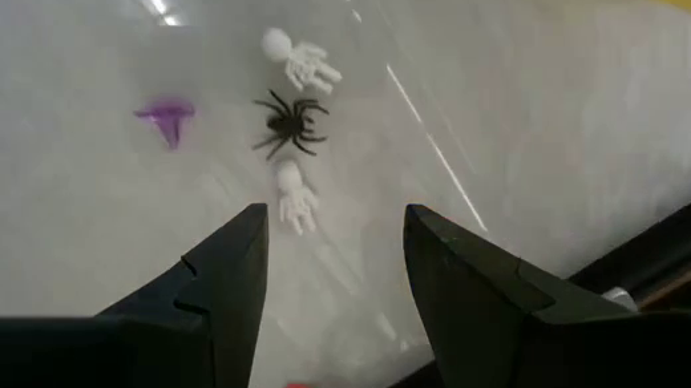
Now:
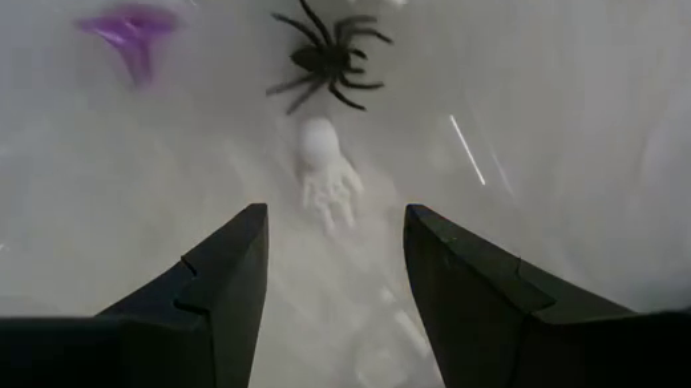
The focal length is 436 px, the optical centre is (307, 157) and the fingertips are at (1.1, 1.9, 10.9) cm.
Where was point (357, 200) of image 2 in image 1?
[316, 213]
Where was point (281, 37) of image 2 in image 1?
[259, 115]
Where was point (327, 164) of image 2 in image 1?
[293, 189]
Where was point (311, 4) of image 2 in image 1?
[277, 93]
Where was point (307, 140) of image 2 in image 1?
[280, 174]
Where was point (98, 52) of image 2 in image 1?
[147, 130]
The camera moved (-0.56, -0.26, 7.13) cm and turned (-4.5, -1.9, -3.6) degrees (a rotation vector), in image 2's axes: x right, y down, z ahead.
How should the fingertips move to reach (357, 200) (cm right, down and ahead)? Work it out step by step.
Match in image 1: (316, 213)
Lens distortion: small
Corrected for the turn = (316, 213) rotated by (4.5, 1.9, 3.6) degrees = (328, 179)
Disparity in x = 328 - 357 = -29 px
Pixels from centre = 328 - 307 = 21 px
Depth = (focal length * move right - pixels from centre * move ahead) / disparity = (436 * (-0.56) - 21 * 7.13) / (-29) = (-244.16 - 149.73) / (-29) = -393.89 / (-29) = 13.6 cm
Right of the camera = (x - centre x) * depth / focal length = (357 - 307) * 13.6 / 436 = 1.6 cm
Down from the camera = (y - centre y) * depth / focal length = (200 - 157) * 13.6 / 436 = 1.3 cm
Offset = (right, down, depth) - fingertips = (1.6, 1.3, 13.6) - (1.1, 1.9, 10.9) = (0.5, -0.6, 2.7) cm
Would the fingertips close on that exact spot? no
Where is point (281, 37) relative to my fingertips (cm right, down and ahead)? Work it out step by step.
Match in image 1: (259, 115)
Lens distortion: small
Corrected for the turn = (259, 115) rotated by (4.5, 1.9, 3.6) degrees = (277, 78)
Disparity in y = 78 - 37 = 41 px
Pixels from centre = 78 - 157 = -79 px
Depth = (focal length * move down - pixels from centre * move ahead) / disparity = (436 * (-0.26) - (-79) * 7.13) / 41 = (-113.36 - (-563.27)) / 41 = 449.91 / 41 = 11.0 cm
Right of the camera = (x - centre x) * depth / focal length = (281 - 307) * 11.0 / 436 = -0.7 cm
Down from the camera = (y - centre y) * depth / focal length = (37 - 157) * 11.0 / 436 = -3.0 cm
Offset = (right, down, depth) - fingertips = (-0.7, -3.0, 11.0) - (1.1, 1.9, 10.9) = (-1.8, -4.9, 0.1) cm
Would the fingertips close on that exact spot? no
